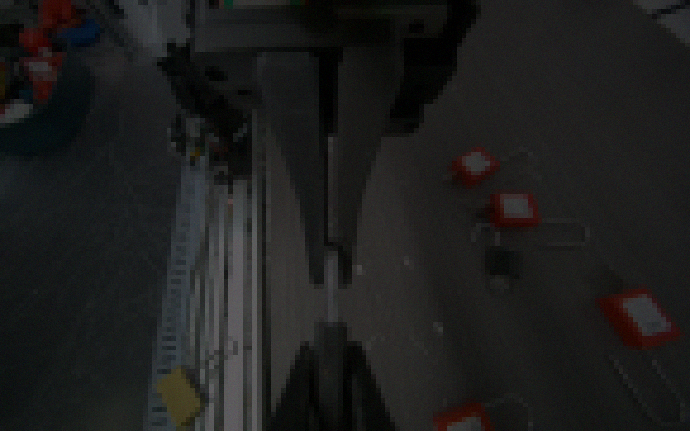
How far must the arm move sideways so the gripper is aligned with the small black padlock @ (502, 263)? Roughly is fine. 8 inches to the right
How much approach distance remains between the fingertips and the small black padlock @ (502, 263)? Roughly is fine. 6 inches
